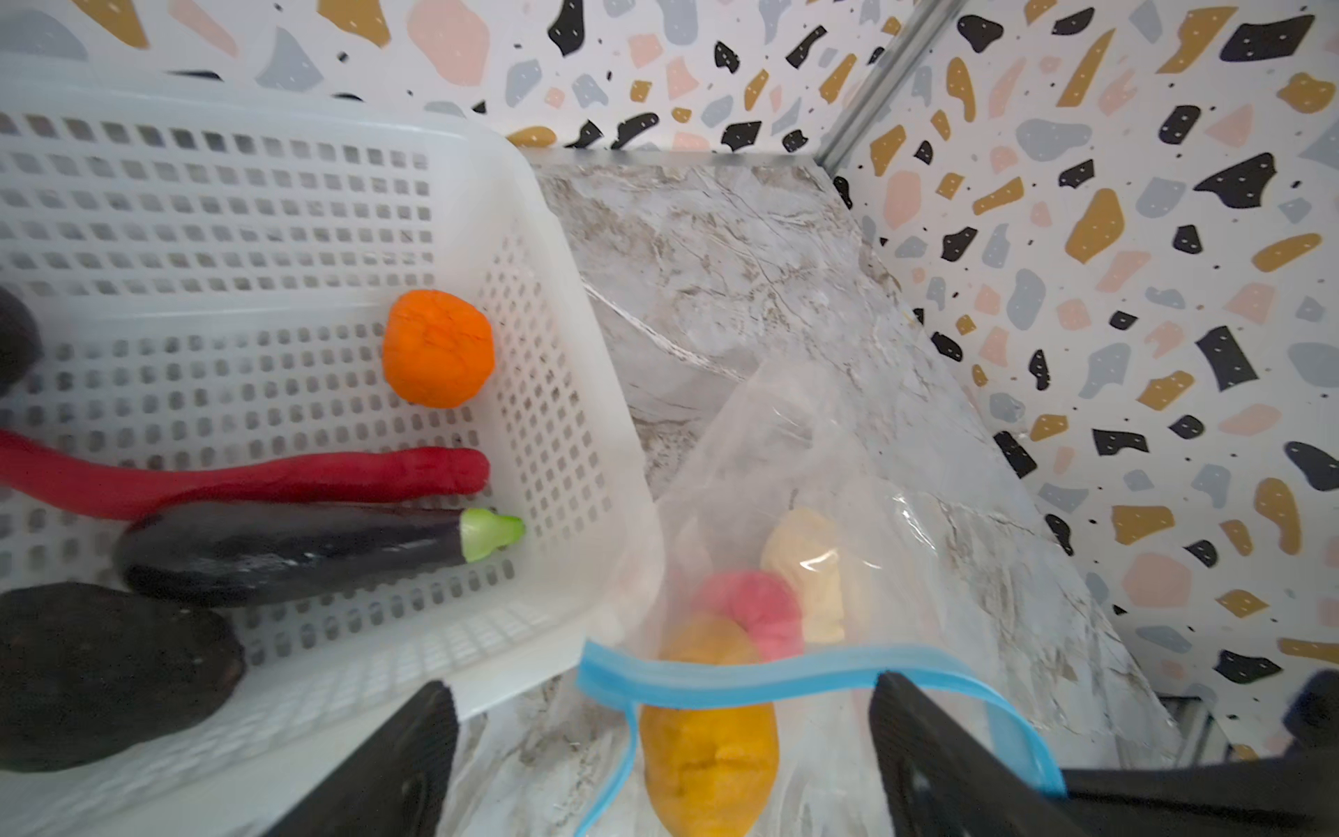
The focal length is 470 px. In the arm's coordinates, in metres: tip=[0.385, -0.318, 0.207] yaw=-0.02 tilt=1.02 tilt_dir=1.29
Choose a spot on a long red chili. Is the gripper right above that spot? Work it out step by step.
Long red chili: pixel (356, 472)
Spot straight below the gripper: (515, 714)
Error right in the image: about -0.099 m
Error up in the image: about 0.103 m
Image right, in the arm's axes = (cos(yaw), sin(yaw)) = (cos(-0.02), sin(-0.02)) = (1.000, -0.020)
Image up, in the arm's axes = (-sin(yaw), cos(yaw)) = (0.020, 1.000)
Move = error right * image right + error up * image up = -0.099 * (1.000, -0.020) + 0.103 * (0.020, 1.000) = (-0.097, 0.105) m
Goal = tip + move = (0.385, -0.318) + (-0.097, 0.105) = (0.288, -0.213) m
Distance to move = sqrt((-0.097)^2 + 0.105^2) = 0.143 m
Lined up (within 0.02 m)? 0.143 >= 0.02, so no
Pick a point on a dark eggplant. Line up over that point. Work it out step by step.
Dark eggplant: pixel (202, 553)
Spot straight below the gripper: (515, 714)
Error right in the image: about -0.139 m
Error up in the image: about 0.055 m
Image right, in the arm's axes = (cos(yaw), sin(yaw)) = (cos(-0.02), sin(-0.02)) = (1.000, -0.020)
Image up, in the arm's axes = (-sin(yaw), cos(yaw)) = (0.020, 1.000)
Move = error right * image right + error up * image up = -0.139 * (1.000, -0.020) + 0.055 * (0.020, 1.000) = (-0.138, 0.058) m
Goal = tip + move = (0.385, -0.318) + (-0.138, 0.058) = (0.247, -0.260) m
Distance to move = sqrt((-0.138)^2 + 0.058^2) = 0.150 m
Lined up already (within 0.02 m)? 0.150 >= 0.02, so no
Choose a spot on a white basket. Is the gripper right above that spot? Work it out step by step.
White basket: pixel (220, 224)
Spot straight below the gripper: (515, 714)
Error right in the image: about -0.180 m
Error up in the image: about 0.201 m
Image right, in the arm's axes = (cos(yaw), sin(yaw)) = (cos(-0.02), sin(-0.02)) = (1.000, -0.020)
Image up, in the arm's axes = (-sin(yaw), cos(yaw)) = (0.020, 1.000)
Move = error right * image right + error up * image up = -0.180 * (1.000, -0.020) + 0.201 * (0.020, 1.000) = (-0.176, 0.205) m
Goal = tip + move = (0.385, -0.318) + (-0.176, 0.205) = (0.209, -0.113) m
Distance to move = sqrt((-0.176)^2 + 0.205^2) = 0.270 m
Lined up (within 0.02 m)? 0.270 >= 0.02, so no
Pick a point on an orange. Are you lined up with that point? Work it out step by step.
Orange: pixel (439, 333)
Spot straight below the gripper: (515, 714)
Error right in the image: about -0.073 m
Error up in the image: about 0.172 m
Image right, in the arm's axes = (cos(yaw), sin(yaw)) = (cos(-0.02), sin(-0.02)) = (1.000, -0.020)
Image up, in the arm's axes = (-sin(yaw), cos(yaw)) = (0.020, 1.000)
Move = error right * image right + error up * image up = -0.073 * (1.000, -0.020) + 0.172 * (0.020, 1.000) = (-0.070, 0.173) m
Goal = tip + move = (0.385, -0.318) + (-0.070, 0.173) = (0.315, -0.145) m
Distance to move = sqrt((-0.070)^2 + 0.173^2) = 0.187 m
Lined up (within 0.02 m)? 0.187 >= 0.02, so no
